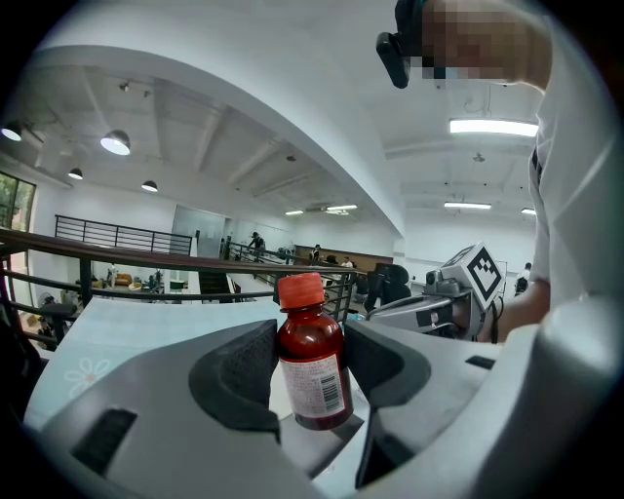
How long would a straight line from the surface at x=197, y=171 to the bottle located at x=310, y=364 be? About 22.3ft, straight-line.
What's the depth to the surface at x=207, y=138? Estimated at 9.4ft.
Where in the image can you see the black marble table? I'd need a view that shows the black marble table, and this one doesn't.
